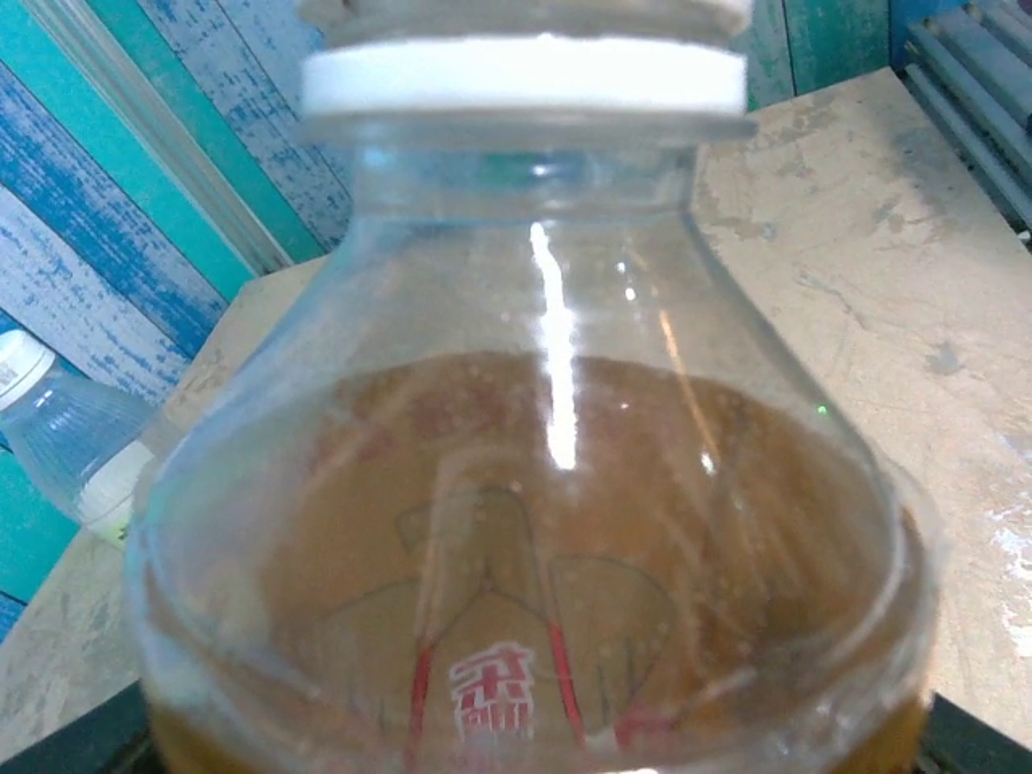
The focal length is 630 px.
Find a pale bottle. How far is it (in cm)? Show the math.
Position in the image: (73, 436)
Opposite edges: (34, 483), (92, 381)
Size in the image = sqrt((92 - 34)^2 + (483 - 381)^2) = 117 px
Real size: about 5.3 cm
Distance from the camera = focal length * real size / size in the image = 630 * 5.3 / 117 = 28.5 cm
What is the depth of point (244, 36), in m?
0.625
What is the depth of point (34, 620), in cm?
47.1
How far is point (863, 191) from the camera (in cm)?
41.8
